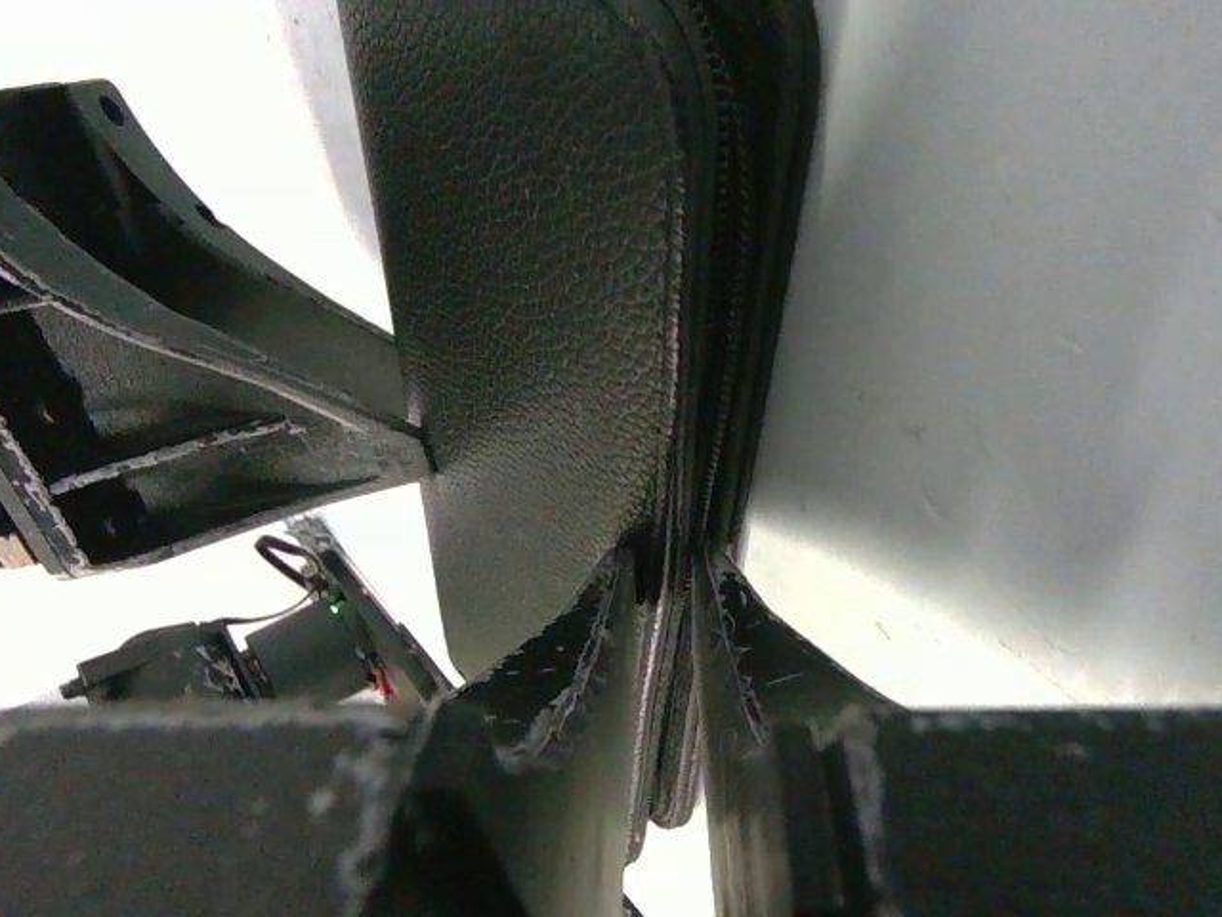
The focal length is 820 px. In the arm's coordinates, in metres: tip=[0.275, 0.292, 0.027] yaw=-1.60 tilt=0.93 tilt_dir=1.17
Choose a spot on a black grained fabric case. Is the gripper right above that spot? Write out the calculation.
Black grained fabric case: at (587, 128)
Spot straight below the gripper: (728, 524)
Error right in the picture ≈ -0.013 m
Error up in the picture ≈ 0.073 m
Picture right, in the arm's axes = (cos(yaw), sin(yaw)) = (cos(-1.60), sin(-1.60)) = (-0.029, -1.000)
Picture up, in the arm's axes = (-sin(yaw), cos(yaw)) = (1.000, -0.029)
Move = error right × picture right + error up × picture up = -0.013 × (-0.029, -1.000) + 0.073 × (1.000, -0.029) = (0.073, 0.011) m
Target = tip + move = (0.275, 0.292) + (0.073, 0.011) = (0.348, 0.303) m
Distance to move = √(0.073² + 0.011²) = 0.074 m
Lined up (within 0.02 m)? 0.074 ≥ 0.02, so no
